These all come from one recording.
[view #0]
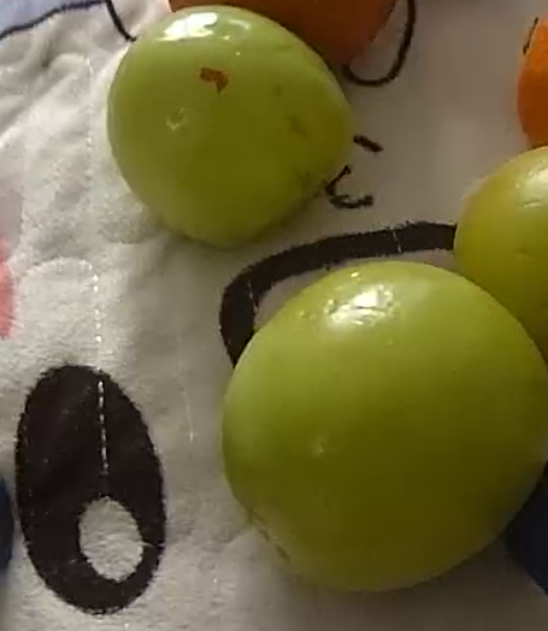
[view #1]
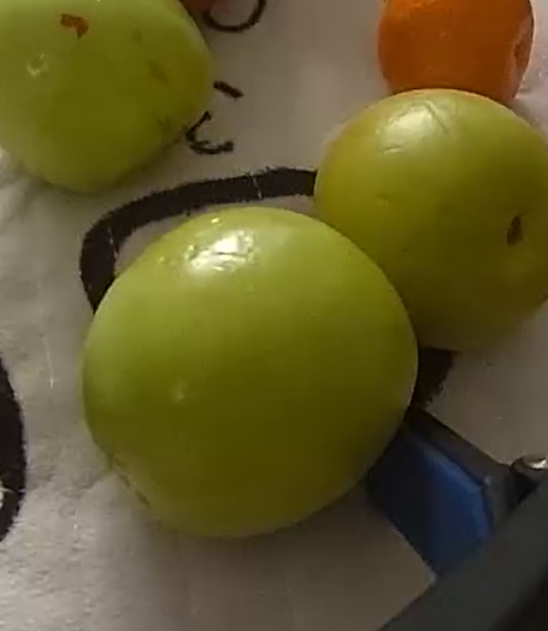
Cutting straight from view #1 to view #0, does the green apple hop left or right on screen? Right
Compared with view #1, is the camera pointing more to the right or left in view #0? Left
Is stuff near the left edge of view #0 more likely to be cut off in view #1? Yes
